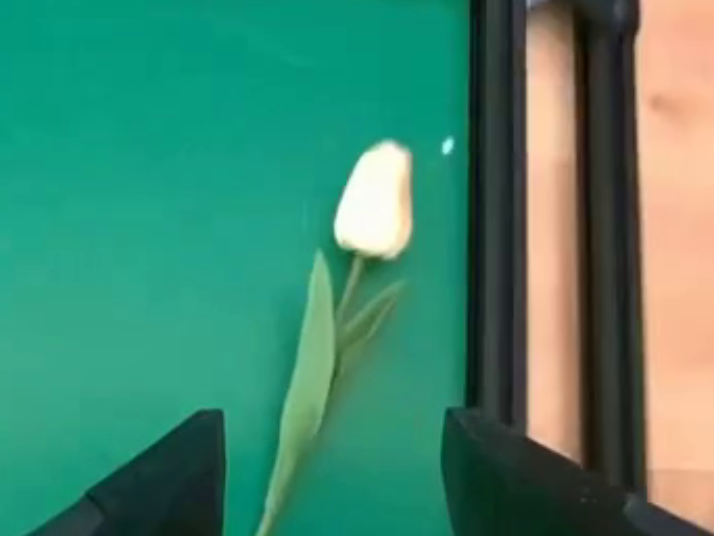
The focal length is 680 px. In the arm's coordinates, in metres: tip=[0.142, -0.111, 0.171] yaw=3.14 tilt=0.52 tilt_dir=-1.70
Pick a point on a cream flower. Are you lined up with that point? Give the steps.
Cream flower: pixel (374, 199)
Where the gripper would land: (271, 433)
Gap right in the picture ≈ 0.044 m
Gap up in the picture ≈ 0.101 m
Picture right, in the arm's axes = (cos(yaw), sin(yaw)) = (cos(3.14), sin(3.14)) = (-1.000, 0.002)
Picture up, in the arm's axes = (-sin(yaw), cos(yaw)) = (-0.002, -1.000)
Move = gap right × picture right + gap up × picture up = 0.044 × (-1.000, 0.002) + 0.101 × (-0.002, -1.000) = (-0.044, -0.101) m
Target = tip + move = (0.142, -0.111) + (-0.044, -0.101) = (0.098, -0.212) m
Distance to move = √((-0.044)² + (-0.101)²) = 0.110 m
Lined up (within 0.02 m)? 0.110 ≥ 0.02, so no
